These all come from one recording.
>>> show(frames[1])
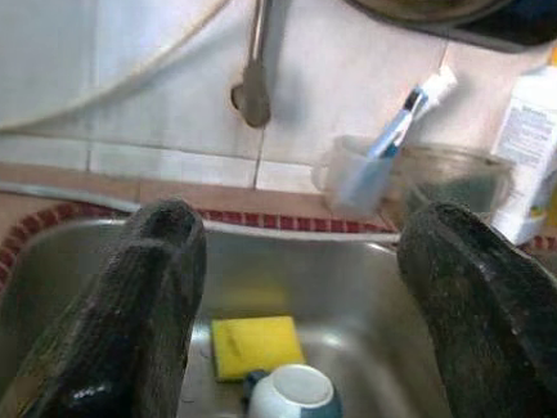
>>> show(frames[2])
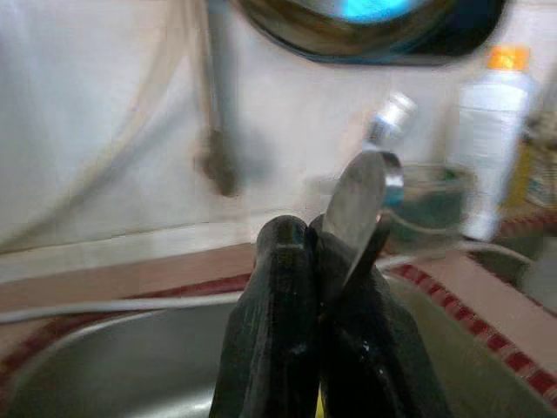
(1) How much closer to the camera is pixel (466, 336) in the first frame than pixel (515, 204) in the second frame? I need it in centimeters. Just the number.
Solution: 47.1
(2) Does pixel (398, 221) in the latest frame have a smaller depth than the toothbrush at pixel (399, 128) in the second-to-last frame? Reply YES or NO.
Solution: YES
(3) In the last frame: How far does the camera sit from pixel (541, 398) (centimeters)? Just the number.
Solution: 26.8
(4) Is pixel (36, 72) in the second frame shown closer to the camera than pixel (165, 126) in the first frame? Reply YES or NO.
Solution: YES
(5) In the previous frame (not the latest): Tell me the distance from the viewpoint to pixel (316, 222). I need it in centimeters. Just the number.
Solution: 58.4
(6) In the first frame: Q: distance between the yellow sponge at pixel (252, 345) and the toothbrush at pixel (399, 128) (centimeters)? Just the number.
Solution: 28.3
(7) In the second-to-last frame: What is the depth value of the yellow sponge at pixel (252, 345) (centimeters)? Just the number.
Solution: 57.2
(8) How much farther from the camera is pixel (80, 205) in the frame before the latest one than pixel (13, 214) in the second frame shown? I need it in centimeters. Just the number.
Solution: 16.1
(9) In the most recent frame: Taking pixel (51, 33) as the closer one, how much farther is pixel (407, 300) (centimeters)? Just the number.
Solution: 8.5
